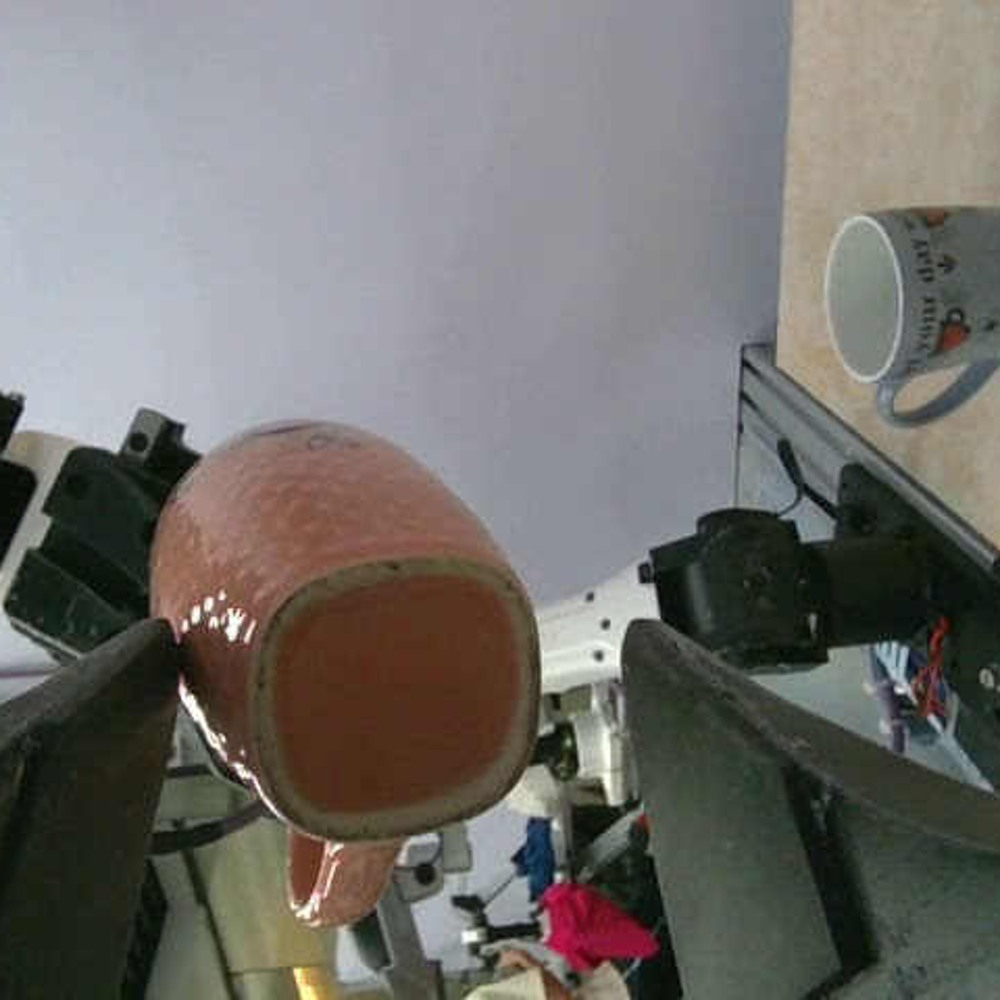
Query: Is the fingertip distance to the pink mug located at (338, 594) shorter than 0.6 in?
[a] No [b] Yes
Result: [a] No
